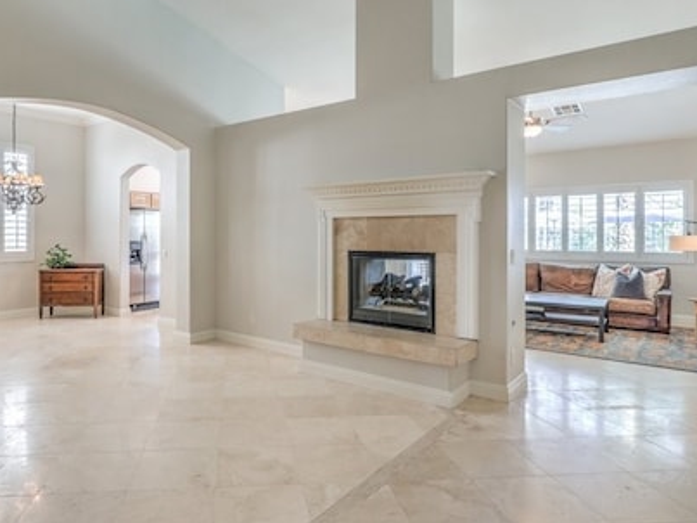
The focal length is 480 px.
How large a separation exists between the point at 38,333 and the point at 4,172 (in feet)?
8.69

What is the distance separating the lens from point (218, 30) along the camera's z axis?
5.80 metres

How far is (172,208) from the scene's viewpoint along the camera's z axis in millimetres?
6834

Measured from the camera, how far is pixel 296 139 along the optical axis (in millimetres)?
5301

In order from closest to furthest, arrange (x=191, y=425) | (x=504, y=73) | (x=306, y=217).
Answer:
1. (x=191, y=425)
2. (x=504, y=73)
3. (x=306, y=217)

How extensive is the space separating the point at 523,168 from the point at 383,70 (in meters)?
1.57

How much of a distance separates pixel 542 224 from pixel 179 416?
790 cm

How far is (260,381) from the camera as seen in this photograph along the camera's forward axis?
4.45m

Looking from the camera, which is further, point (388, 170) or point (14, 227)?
point (14, 227)

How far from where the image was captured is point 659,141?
334 inches

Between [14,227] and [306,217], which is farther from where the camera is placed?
[14,227]

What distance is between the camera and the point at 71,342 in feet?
18.7

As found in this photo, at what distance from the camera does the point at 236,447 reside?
3074 mm

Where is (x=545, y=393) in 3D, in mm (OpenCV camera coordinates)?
(1640, 1118, 4596)

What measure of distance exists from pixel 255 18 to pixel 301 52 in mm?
938

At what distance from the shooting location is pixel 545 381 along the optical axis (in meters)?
4.96

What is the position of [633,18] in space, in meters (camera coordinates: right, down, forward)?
(2.89, -2.54, 5.41)

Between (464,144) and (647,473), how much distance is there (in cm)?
258

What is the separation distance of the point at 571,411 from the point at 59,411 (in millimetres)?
3961

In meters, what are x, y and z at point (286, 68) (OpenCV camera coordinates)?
(-0.92, -2.78, 6.73)

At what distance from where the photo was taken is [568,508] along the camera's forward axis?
8.93 ft

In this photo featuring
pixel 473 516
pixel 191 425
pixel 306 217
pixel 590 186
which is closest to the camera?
pixel 473 516

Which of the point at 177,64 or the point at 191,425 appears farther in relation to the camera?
the point at 177,64
